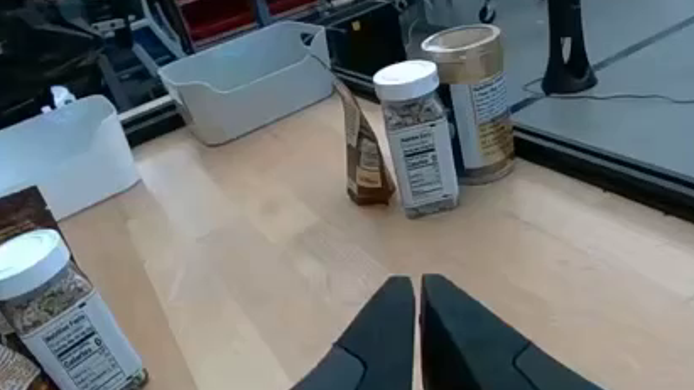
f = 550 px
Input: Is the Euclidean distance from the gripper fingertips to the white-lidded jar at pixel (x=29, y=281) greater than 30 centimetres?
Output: nope
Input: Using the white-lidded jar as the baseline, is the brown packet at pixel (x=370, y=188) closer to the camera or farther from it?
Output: farther
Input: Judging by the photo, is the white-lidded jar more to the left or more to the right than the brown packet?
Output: left
